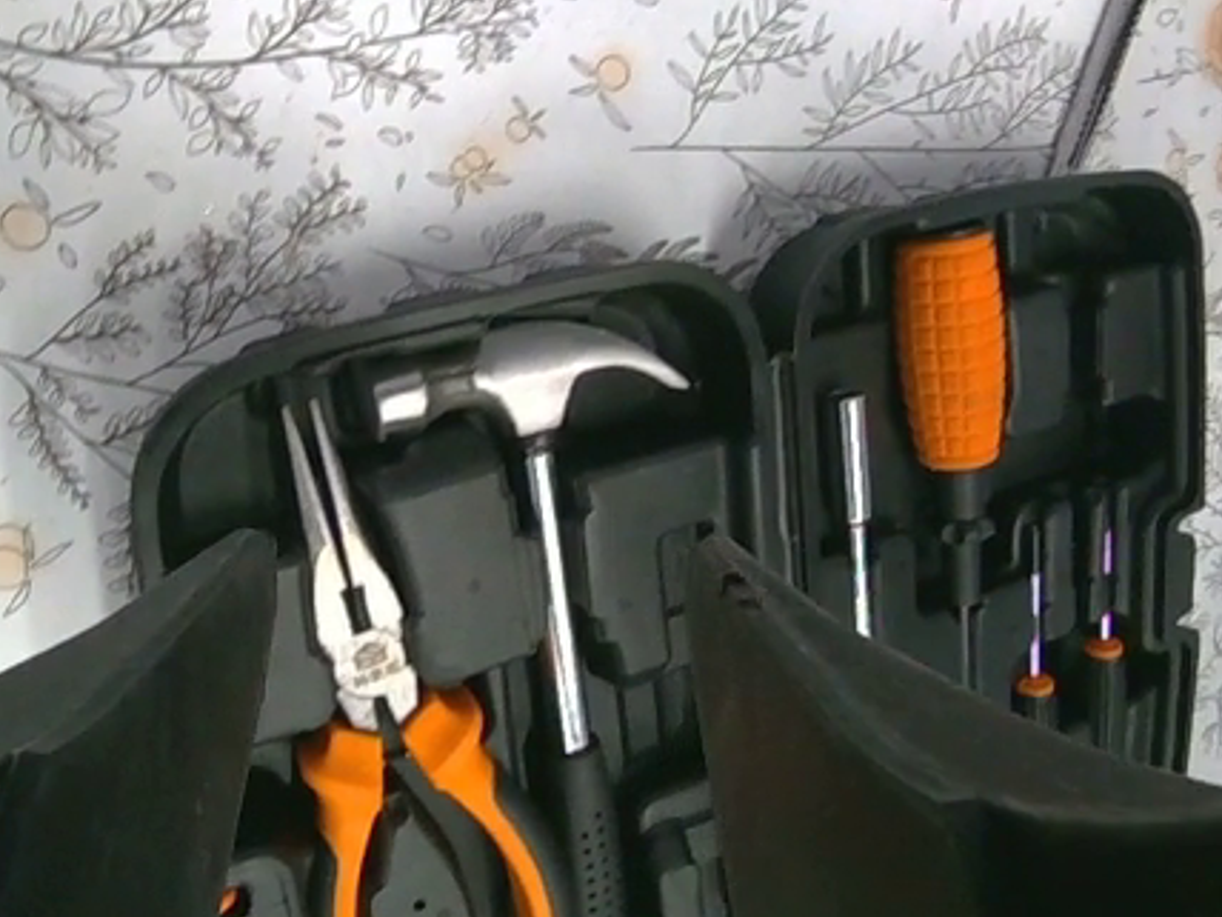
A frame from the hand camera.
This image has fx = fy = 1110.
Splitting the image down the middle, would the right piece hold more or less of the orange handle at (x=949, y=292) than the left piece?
more
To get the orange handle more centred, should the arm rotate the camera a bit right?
yes
